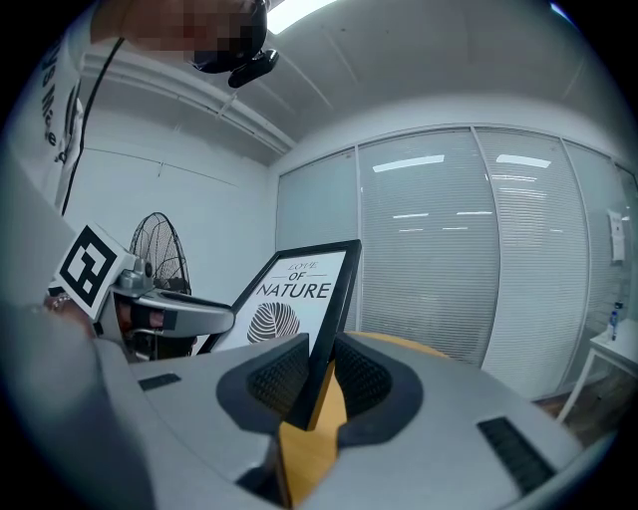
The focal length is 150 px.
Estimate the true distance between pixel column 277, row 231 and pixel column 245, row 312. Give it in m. 1.87 m.
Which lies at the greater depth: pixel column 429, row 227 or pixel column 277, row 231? Pixel column 277, row 231.
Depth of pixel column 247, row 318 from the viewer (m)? 0.15 m.
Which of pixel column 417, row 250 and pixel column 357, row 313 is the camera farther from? Pixel column 357, row 313.
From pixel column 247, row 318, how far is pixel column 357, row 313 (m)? 1.29 m.
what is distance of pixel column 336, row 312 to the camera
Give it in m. 0.12 m.
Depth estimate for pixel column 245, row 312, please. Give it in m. 0.15 m.
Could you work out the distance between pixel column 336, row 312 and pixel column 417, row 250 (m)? 1.20 m.
